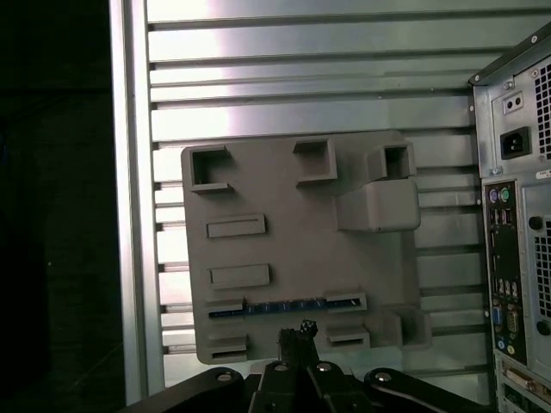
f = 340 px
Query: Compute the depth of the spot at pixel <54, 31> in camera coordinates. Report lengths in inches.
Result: The camera is 44.3 in from the spot at pixel <54, 31>.
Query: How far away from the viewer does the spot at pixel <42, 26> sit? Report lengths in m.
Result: Approximately 1.126 m.
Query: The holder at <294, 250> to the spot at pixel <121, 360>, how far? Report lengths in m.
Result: Around 1.059 m, point to point.
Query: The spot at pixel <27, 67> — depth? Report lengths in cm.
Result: I'd estimate 112.7 cm.
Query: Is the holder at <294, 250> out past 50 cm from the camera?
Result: no
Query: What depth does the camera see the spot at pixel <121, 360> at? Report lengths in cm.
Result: Approximately 111.9 cm.
